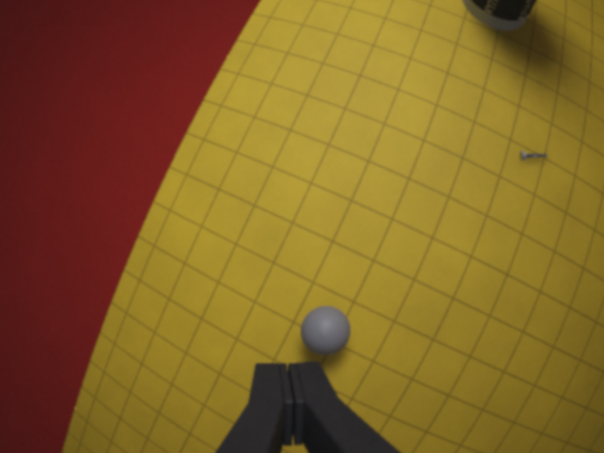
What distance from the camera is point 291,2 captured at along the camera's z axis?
11.51 inches

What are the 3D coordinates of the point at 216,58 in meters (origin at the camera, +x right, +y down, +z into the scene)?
(-0.251, -0.514, 1.011)

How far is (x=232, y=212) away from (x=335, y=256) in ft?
0.28

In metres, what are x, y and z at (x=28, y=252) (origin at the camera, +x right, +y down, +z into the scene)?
(-0.982, 0.096, 1.052)

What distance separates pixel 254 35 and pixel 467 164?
21.1 cm

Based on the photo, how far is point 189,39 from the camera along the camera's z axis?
1039 mm

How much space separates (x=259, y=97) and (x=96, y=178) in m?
0.97

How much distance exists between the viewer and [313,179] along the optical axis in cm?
27.0

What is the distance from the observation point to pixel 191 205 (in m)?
0.28

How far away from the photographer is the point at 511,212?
244mm

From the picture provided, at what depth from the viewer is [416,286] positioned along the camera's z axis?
25.0 centimetres

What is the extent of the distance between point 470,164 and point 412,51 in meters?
0.10

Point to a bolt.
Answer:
[529, 155]

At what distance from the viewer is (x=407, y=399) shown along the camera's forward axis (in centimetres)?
24.0

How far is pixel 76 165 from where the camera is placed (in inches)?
41.44

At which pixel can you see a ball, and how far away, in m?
[326,330], 0.223 m
